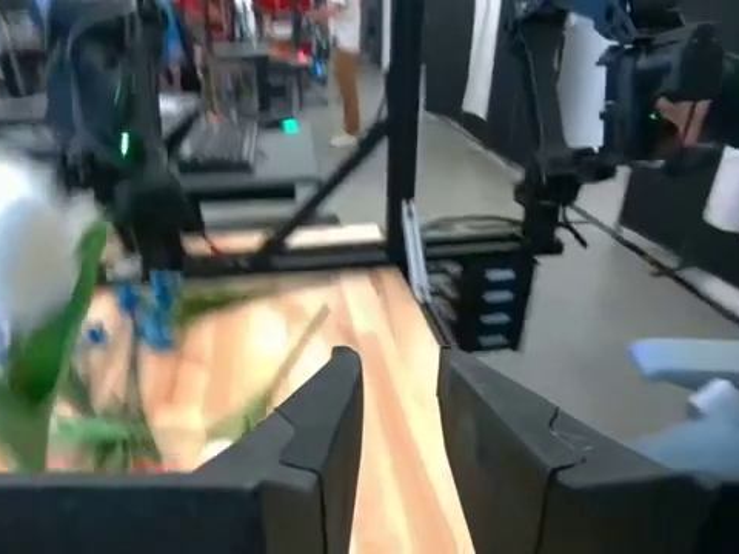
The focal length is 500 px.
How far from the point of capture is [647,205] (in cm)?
302.4

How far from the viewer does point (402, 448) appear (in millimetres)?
459

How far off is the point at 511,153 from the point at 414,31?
3823 mm

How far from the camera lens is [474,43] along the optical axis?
4.43m

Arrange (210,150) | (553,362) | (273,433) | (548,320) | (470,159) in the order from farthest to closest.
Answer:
(470,159), (548,320), (553,362), (210,150), (273,433)

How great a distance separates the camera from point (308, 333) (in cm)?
60.9

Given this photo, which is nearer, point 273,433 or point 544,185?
point 273,433

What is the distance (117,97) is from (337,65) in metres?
3.79

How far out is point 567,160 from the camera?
744 millimetres

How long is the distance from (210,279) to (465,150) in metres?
4.25

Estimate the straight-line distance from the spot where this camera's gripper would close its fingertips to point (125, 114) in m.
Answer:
0.48

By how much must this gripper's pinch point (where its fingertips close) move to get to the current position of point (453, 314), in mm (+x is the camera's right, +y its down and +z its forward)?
(134, 44, 736)

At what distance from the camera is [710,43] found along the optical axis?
486mm

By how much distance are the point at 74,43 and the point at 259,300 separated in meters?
0.37

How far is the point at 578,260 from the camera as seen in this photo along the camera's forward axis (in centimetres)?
292.6

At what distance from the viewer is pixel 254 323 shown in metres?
0.64

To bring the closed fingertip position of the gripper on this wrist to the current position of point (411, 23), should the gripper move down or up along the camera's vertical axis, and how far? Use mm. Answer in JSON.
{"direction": "up", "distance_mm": 344}

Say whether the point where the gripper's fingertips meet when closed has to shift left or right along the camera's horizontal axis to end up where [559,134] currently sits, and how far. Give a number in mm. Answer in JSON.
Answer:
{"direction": "right", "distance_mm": 272}

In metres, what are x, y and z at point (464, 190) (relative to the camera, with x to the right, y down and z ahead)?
(0.688, -0.633, 3.663)

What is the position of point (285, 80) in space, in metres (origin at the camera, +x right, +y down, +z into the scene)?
(-0.724, -1.688, 4.276)

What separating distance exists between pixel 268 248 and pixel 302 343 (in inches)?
8.69

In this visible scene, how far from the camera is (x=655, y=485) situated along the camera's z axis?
0.04m

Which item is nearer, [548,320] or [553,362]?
[553,362]

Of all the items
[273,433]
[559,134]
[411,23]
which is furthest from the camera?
[559,134]

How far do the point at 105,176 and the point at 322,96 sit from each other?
495.9cm

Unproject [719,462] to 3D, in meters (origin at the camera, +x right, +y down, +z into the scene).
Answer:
(0.461, 0.244, 0.659)

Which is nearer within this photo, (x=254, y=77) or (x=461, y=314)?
(x=461, y=314)
